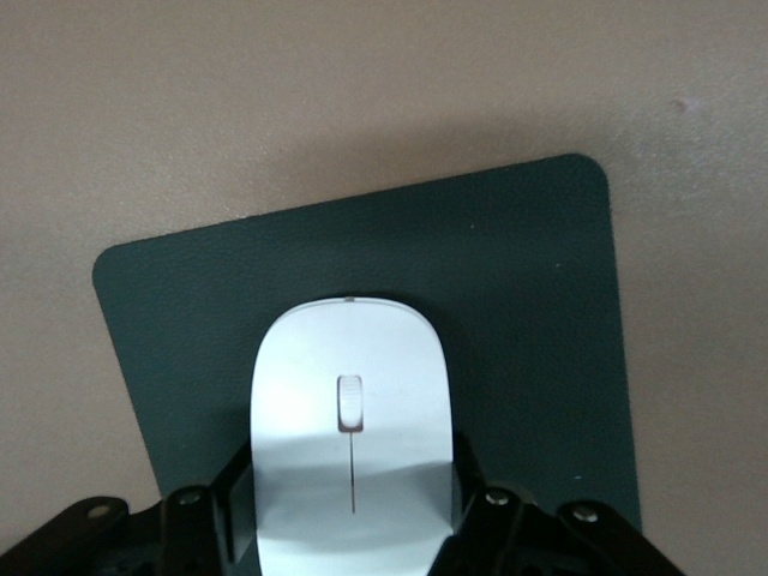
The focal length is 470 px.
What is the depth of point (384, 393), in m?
0.128
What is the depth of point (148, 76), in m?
0.135
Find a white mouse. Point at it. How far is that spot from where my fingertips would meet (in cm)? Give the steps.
Where the fingertips would meet: pixel (358, 469), depth ~ 16.4 cm
White mouse: pixel (353, 435), depth ~ 12.8 cm
Ahead = object depth - fingertip depth = 12.8 - 16.4 = -3.6 cm
Right of the fingertips ~ 0.1 cm
Down from the fingertips ~ -2.3 cm
Straight-line distance = sqrt(ahead**2 + right**2 + down**2) = sqrt((-3.6)**2 + 0.1**2 + (-2.3)**2) = 4.3 cm
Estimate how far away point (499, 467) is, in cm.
15.7
